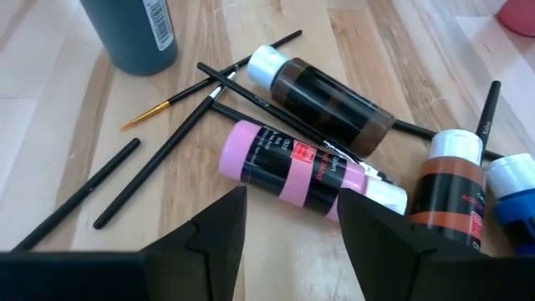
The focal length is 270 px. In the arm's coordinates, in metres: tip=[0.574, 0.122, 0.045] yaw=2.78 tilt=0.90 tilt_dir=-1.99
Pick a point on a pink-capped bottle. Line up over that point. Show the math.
Pink-capped bottle: at (268, 160)
Going straight down, the gripper lands at: (279, 231)
Error right in the picture ≈ -0.008 m
Error up in the picture ≈ 0.028 m
Picture right, in the arm's axes = (cos(yaw), sin(yaw)) = (cos(2.78), sin(2.78)) = (-0.935, 0.354)
Picture up, in the arm's axes = (-sin(yaw), cos(yaw)) = (-0.354, -0.935)
Move = error right × picture right + error up × picture up = -0.008 × (-0.935, 0.354) + 0.028 × (-0.354, -0.935) = (-0.002, -0.029) m
Target = tip + move = (0.574, 0.122) + (-0.002, -0.029) = (0.572, 0.093) m
Distance to move = √((-0.002)² + (-0.029)²) = 0.029 m
Lined up to begin with (within 0.02 m)? 0.029 ≥ 0.02, so no
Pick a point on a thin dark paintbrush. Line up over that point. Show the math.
Thin dark paintbrush: at (186, 125)
Going straight down, the gripper lands at: (279, 231)
Error right in the picture ≈ -0.060 m
Error up in the picture ≈ 0.066 m
Picture right, in the arm's axes = (cos(yaw), sin(yaw)) = (cos(2.78), sin(2.78)) = (-0.935, 0.354)
Picture up, in the arm's axes = (-sin(yaw), cos(yaw)) = (-0.354, -0.935)
Move = error right × picture right + error up × picture up = -0.060 × (-0.935, 0.354) + 0.066 × (-0.354, -0.935) = (0.033, -0.083) m
Target = tip + move = (0.574, 0.122) + (0.033, -0.083) = (0.607, 0.039) m
Distance to move = √(0.033² + (-0.083)²) = 0.089 m
Lined up to begin with (within 0.02 m)? 0.089 ≥ 0.02, so no
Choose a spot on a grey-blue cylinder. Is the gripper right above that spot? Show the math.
Grey-blue cylinder: at (132, 24)
Going straight down, the gripper lands at: (279, 231)
Error right in the picture ≈ -0.093 m
Error up in the picture ≈ 0.111 m
Picture right, in the arm's axes = (cos(yaw), sin(yaw)) = (cos(2.78), sin(2.78)) = (-0.935, 0.354)
Picture up, in the arm's axes = (-sin(yaw), cos(yaw)) = (-0.354, -0.935)
Move = error right × picture right + error up × picture up = -0.093 × (-0.935, 0.354) + 0.111 × (-0.354, -0.935) = (0.048, -0.137) m
Target = tip + move = (0.574, 0.122) + (0.048, -0.137) = (0.622, -0.015) m
Distance to move = √(0.048² + (-0.137)²) = 0.145 m
Lined up (within 0.02 m)? 0.145 ≥ 0.02, so no
